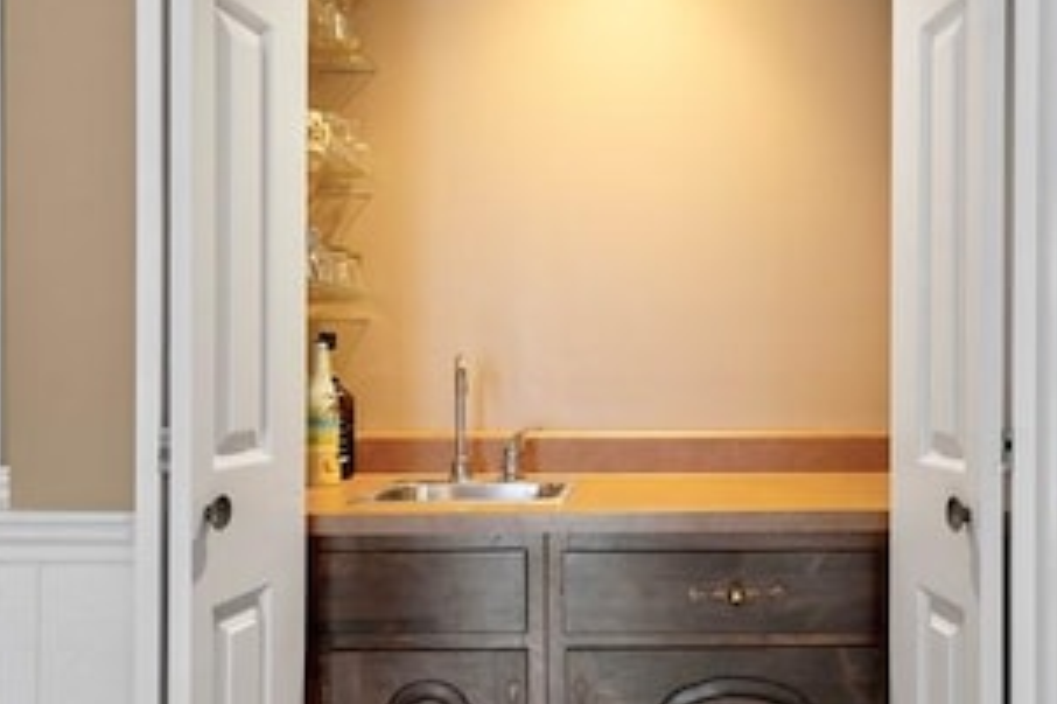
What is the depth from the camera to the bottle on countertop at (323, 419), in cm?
271.5
